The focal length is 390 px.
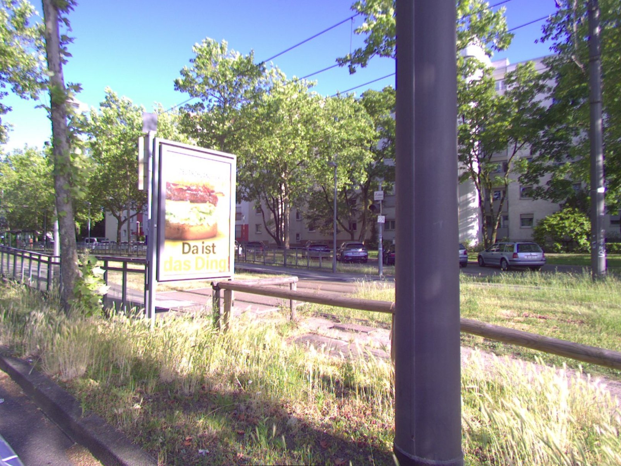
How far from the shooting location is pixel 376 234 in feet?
150

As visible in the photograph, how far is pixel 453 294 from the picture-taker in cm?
1003

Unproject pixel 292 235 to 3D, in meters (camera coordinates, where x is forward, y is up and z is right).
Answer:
(52.32, -0.29, -2.44)

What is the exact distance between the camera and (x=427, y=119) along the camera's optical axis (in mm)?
2000

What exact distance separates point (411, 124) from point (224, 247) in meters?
4.55

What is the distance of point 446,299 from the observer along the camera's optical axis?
27.5 ft

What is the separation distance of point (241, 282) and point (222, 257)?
3.68ft

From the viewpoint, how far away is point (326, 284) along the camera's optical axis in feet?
42.2

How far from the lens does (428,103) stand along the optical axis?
2017 millimetres

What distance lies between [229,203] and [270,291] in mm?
4968

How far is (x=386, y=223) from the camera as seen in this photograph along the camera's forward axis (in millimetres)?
47448

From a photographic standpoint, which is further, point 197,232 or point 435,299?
point 435,299

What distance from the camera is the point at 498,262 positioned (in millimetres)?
21285

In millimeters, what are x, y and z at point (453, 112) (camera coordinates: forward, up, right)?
(1918, 563, 687)

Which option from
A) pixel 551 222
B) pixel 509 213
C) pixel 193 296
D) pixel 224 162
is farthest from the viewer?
pixel 509 213

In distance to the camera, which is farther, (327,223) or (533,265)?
(327,223)

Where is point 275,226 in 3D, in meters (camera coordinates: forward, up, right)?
(51.04, 0.80, -4.65)

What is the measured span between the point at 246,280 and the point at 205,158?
6.52 ft

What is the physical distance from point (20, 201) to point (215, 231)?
54.9 metres

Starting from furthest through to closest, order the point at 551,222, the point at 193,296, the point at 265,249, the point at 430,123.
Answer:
the point at 551,222 > the point at 265,249 > the point at 193,296 > the point at 430,123

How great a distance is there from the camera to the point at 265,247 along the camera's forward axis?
19.2 metres

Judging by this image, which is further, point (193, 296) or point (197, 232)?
point (193, 296)

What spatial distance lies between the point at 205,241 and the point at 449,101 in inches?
178
